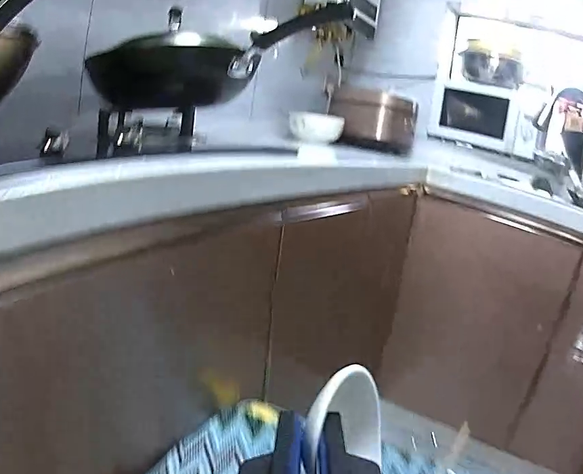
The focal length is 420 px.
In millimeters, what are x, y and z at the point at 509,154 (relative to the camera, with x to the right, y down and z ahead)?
(783, -333, 1357)

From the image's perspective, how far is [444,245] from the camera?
3.427ft

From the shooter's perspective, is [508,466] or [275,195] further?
[508,466]

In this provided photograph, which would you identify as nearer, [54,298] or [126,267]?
[54,298]

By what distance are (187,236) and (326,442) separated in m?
0.35

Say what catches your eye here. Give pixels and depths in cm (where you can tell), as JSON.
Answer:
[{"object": "white bowl", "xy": [317, 126], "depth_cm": 128.9}, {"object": "brown-fronted kitchen counter", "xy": [114, 197], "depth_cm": 33.5}, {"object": "white ceramic spoon", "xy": [349, 410]}]

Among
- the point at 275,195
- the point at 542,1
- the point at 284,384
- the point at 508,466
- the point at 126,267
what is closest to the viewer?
the point at 126,267

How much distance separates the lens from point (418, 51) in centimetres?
152.6

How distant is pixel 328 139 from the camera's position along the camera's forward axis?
1321 mm

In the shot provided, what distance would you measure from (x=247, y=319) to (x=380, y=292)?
532 mm

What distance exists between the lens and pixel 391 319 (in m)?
1.15

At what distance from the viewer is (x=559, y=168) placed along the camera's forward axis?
4.026ft

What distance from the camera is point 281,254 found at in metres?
0.59

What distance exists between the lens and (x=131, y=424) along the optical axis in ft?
1.34

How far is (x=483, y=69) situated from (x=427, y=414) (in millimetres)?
1253

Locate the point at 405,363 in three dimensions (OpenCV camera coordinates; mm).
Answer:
(340, 367, 1156)

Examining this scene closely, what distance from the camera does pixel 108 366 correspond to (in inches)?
14.56

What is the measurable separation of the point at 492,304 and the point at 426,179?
370mm
